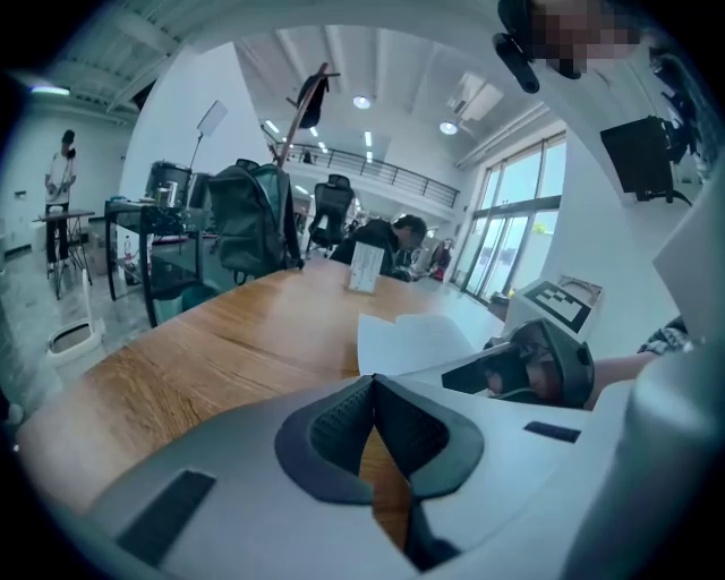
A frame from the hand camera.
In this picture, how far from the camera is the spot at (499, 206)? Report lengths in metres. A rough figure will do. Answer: 3.69
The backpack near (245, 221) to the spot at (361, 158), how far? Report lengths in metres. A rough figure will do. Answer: 6.41
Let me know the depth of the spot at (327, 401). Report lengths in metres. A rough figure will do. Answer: 0.07
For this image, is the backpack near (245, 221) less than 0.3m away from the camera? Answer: No
